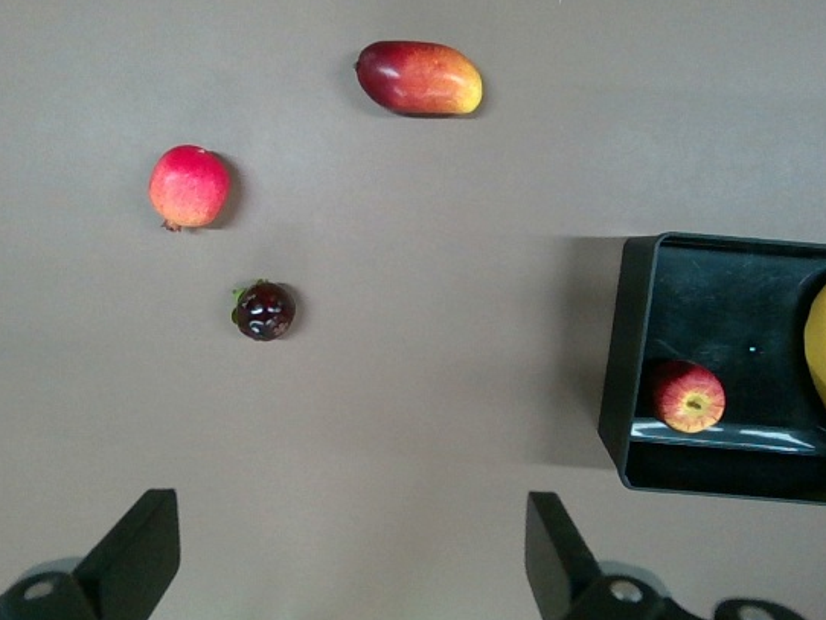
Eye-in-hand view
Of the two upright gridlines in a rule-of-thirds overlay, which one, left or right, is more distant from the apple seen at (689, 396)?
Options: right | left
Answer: left
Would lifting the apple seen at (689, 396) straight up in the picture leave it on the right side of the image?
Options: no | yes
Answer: yes
